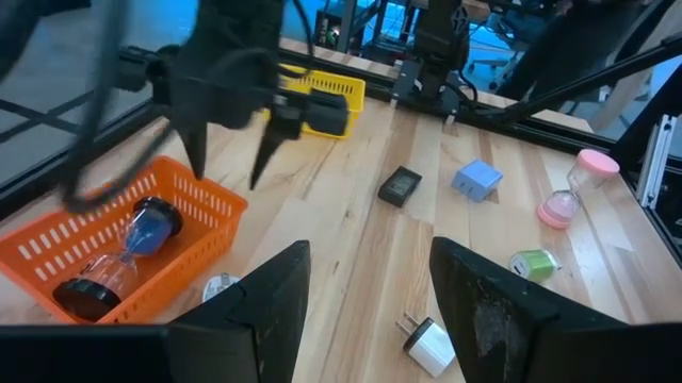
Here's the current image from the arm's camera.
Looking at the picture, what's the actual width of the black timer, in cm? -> 3.5
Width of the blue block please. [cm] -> 4.8
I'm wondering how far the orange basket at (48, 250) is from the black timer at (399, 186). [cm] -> 35.0
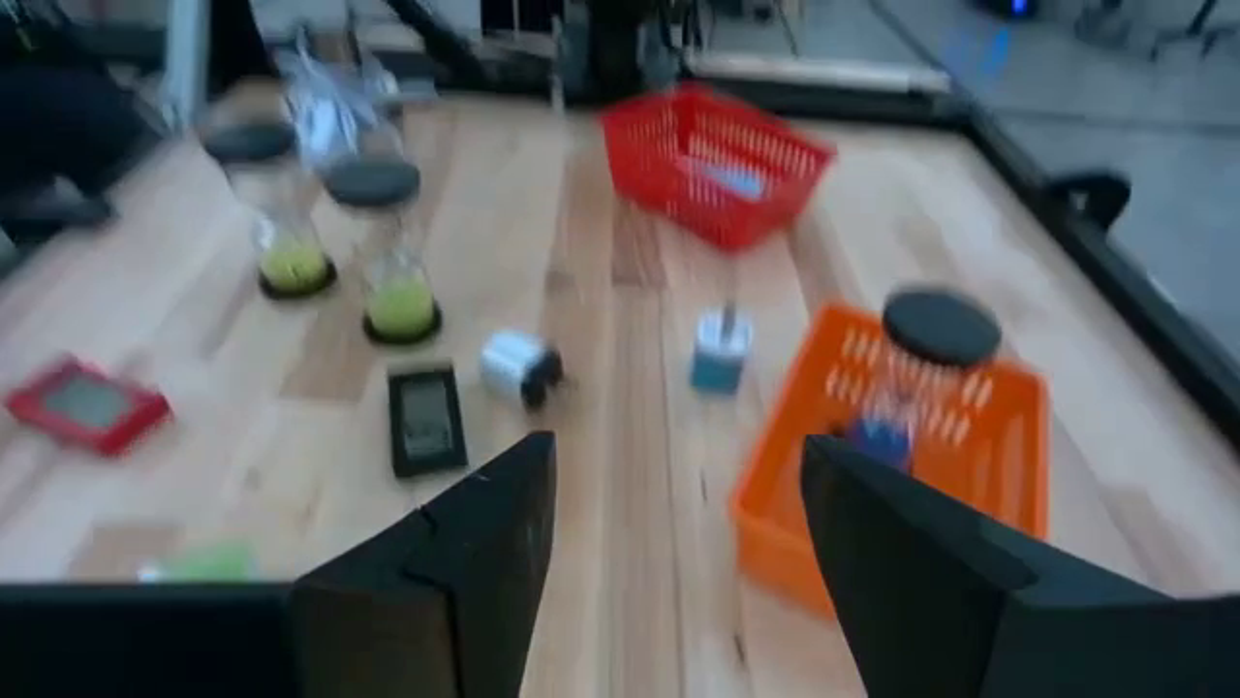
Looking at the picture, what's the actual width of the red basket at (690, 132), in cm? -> 16.5
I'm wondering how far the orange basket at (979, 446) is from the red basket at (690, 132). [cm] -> 34.9
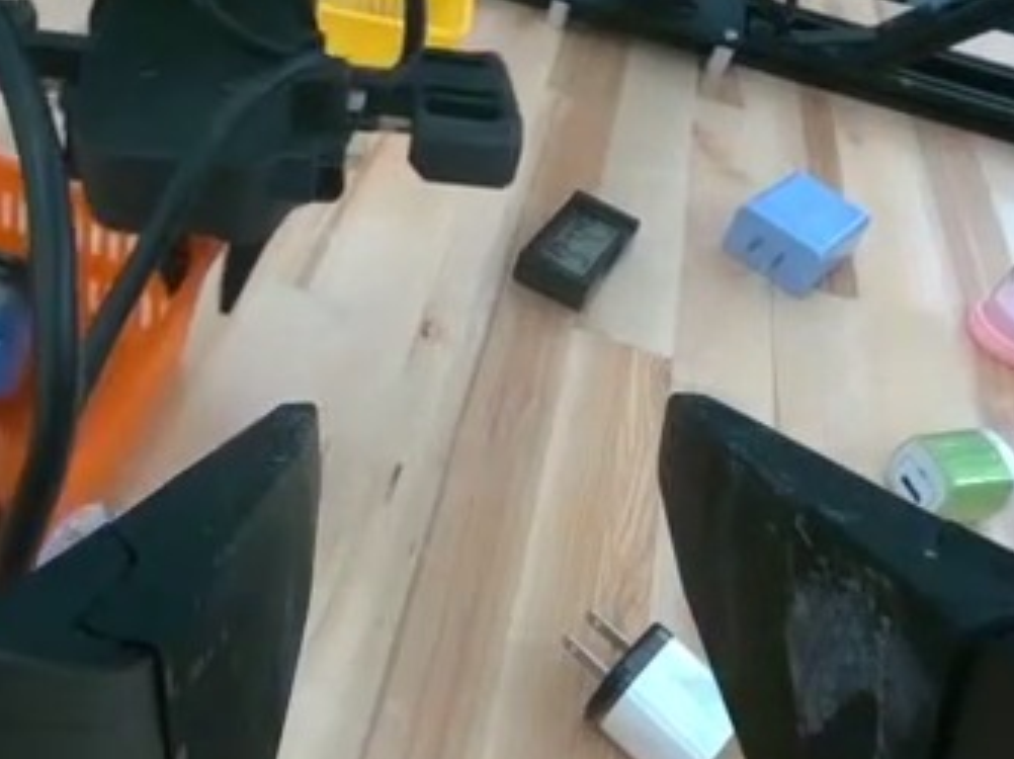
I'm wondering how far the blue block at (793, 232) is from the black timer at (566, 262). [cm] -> 11.3
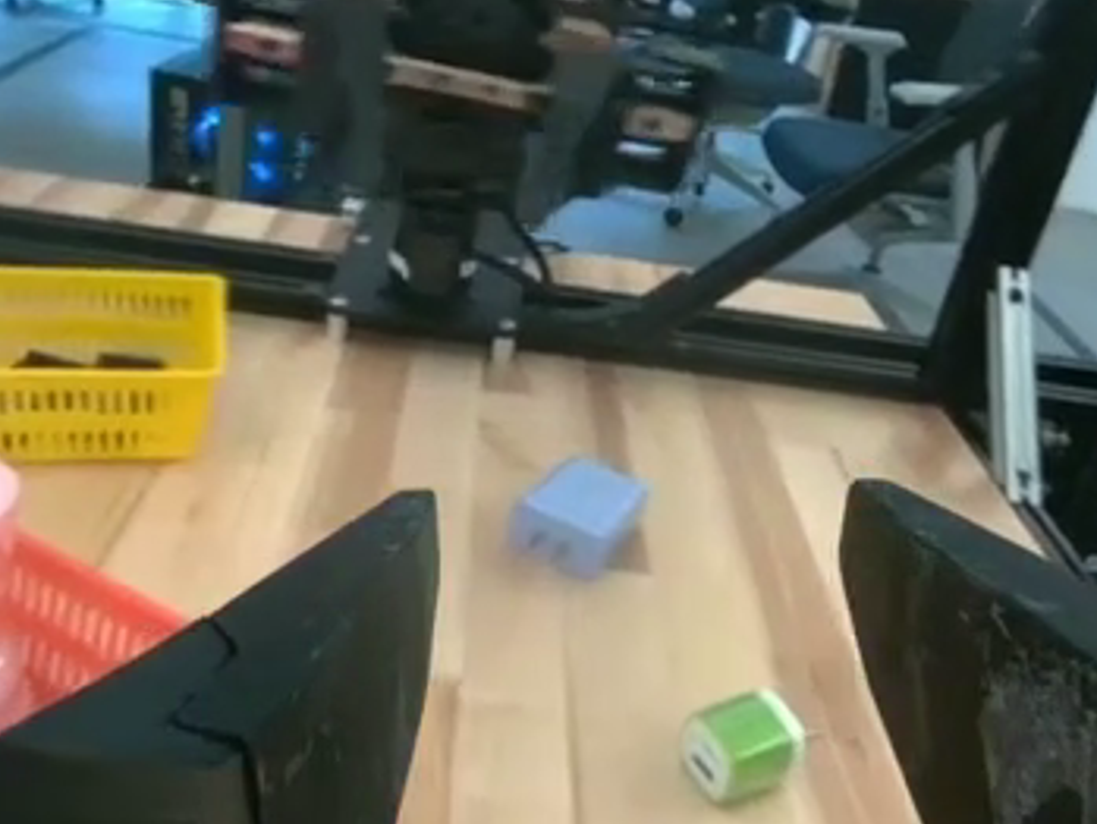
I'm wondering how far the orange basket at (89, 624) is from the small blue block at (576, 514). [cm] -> 21.5
